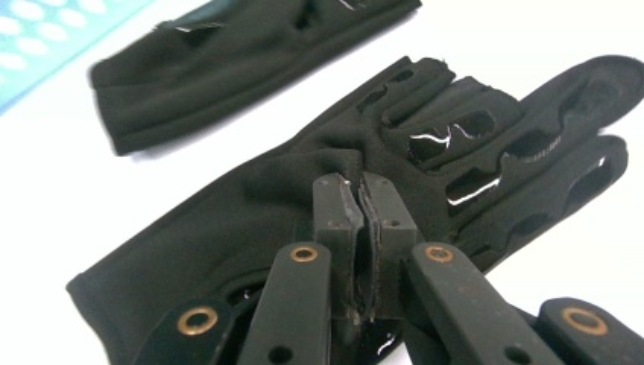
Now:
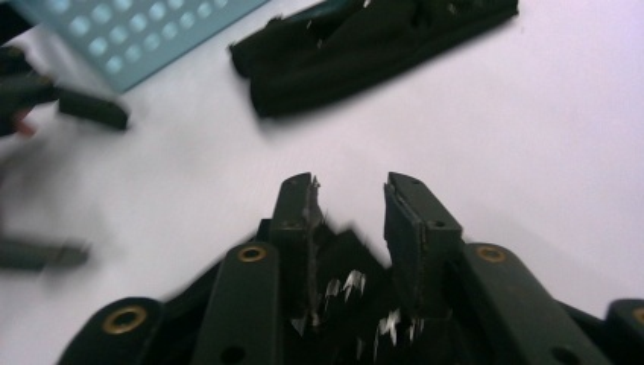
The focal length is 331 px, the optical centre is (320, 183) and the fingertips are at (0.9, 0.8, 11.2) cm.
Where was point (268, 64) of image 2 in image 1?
[134, 85]
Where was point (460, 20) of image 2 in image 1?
[354, 17]
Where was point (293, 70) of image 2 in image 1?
[162, 90]
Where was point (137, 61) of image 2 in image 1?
out of view
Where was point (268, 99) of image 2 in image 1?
[131, 129]
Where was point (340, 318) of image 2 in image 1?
out of view
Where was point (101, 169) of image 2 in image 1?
out of view
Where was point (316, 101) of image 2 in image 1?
[187, 126]
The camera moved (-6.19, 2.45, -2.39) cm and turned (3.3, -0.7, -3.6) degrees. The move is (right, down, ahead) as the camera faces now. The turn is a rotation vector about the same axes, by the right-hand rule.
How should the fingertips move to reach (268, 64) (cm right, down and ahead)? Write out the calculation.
In image 1: (134, 85)
Lens distortion: small
Without the rotation = (134, 85) rotated by (-3.3, 0.7, 3.6) degrees = (148, 95)
Parallax in x = 148 − 268 = -120 px
Pixels from centre = 148 − 320 = -172 px
Depth = (focal length × move right − pixels from centre × move ahead) ÷ parallax = (331 × (-6.19) − (-172) × (-2.39)) ÷ (-120) = (-2048.89 − 411.08) ÷ (-120) = -2459.97 ÷ (-120) = 20.5 cm
Right of the camera = (x − centre x) × depth ÷ focal length = (268 − 320) × 20.5 ÷ 331 = -3.2 cm
Down from the camera = (y − centre y) × depth ÷ focal length = (64 − 183) × 20.5 ÷ 331 = -7.4 cm
Offset = (right, down, depth) − fingertips = (-3.2, -7.4, 20.5) − (0.9, 0.8, 11.2) = (-4.1, -8.2, 9.3) cm
Between the fingers? no
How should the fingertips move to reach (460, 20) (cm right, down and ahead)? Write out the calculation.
In image 1: (354, 17)
Lens distortion: small
Without the rotation = (354, 17) rotated by (-3.3, 0.7, 3.6) degrees = (367, 42)
Parallax in x = 367 − 460 = -93 px
Pixels from centre = 367 − 320 = 47 px
Depth = (focal length × move right − pixels from centre × move ahead) ÷ parallax = (331 × (-6.19) − 47 × (-2.39)) ÷ (-93) = (-2048.89 − (-112.33)) ÷ (-93) = -1936.56 ÷ (-93) = 20.8 cm
Right of the camera ≈ 9.0 cm
Down from the camera ≈ -10.4 cm
Offset = (right, down, depth) − fingertips = (9.0, -10.4, 20.8) − (0.9, 0.8, 11.2) = (8.1, -11.2, 9.6) cm
Between the fingers? no
